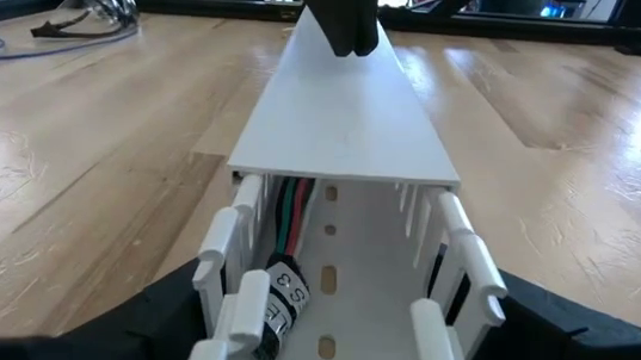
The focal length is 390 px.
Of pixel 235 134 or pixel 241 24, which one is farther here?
pixel 241 24

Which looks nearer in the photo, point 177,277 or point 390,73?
point 177,277

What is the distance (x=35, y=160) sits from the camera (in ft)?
0.564

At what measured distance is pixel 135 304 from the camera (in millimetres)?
66

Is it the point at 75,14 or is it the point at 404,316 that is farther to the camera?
the point at 75,14

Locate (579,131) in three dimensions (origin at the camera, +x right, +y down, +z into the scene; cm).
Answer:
(16.1, -3.0, 24.9)

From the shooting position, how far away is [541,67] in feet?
1.255

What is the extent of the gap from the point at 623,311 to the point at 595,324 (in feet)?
0.258

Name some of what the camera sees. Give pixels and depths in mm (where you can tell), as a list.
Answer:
- cables (295, 205)
- white slotted duct (331, 275): 124 mm

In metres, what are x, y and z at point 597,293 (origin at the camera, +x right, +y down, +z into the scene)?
(0.089, 0.037, 0.127)

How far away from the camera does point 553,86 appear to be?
1.085 ft

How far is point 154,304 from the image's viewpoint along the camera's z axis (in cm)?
6.6

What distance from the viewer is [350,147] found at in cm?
10.3

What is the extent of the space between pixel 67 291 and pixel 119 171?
0.072 meters

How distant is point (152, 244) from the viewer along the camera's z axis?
0.130m

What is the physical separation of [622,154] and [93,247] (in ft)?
0.878

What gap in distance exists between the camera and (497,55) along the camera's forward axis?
1.370 ft

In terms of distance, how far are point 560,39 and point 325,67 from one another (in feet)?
1.475
